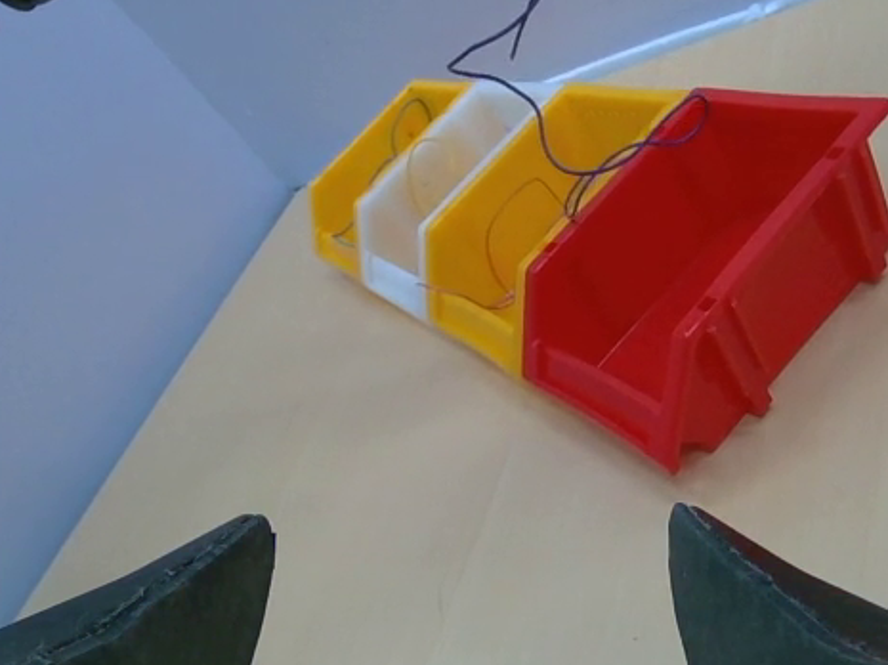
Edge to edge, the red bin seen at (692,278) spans 13.0 cm.
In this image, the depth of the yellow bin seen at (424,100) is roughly 67.6 cm.
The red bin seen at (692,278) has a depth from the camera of 44.1 cm.
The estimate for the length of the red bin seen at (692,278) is 18.9 cm.
